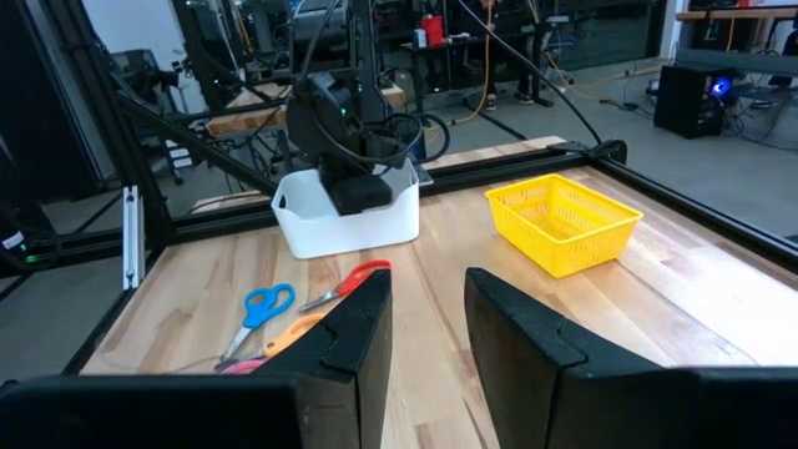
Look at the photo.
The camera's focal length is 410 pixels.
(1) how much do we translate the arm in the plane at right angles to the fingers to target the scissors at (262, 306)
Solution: 6.5 inches to the left, then 7.8 inches down
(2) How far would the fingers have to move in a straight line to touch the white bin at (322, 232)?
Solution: about 17.1 inches
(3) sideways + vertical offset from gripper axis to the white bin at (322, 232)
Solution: 4.3 inches to the left, then 5.7 inches down
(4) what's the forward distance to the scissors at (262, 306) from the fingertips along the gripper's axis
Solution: about 11.9 inches
